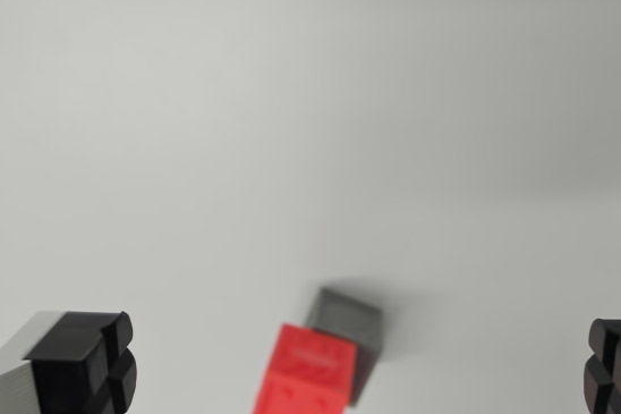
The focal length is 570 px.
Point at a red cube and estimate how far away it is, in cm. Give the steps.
Location: (303, 398)
Endpoints: (264, 379), (346, 405)
Size in the image = sqrt((346 - 264)^2 + (405 - 379)^2) = 86 px
Physical size ≈ 5.3 cm
Distance from the camera = focal length * physical size / size in the image = 570 * 5.3 / 86 = 35.1 cm
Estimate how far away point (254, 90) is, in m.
0.40
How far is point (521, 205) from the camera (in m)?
0.42
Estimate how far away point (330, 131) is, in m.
0.41
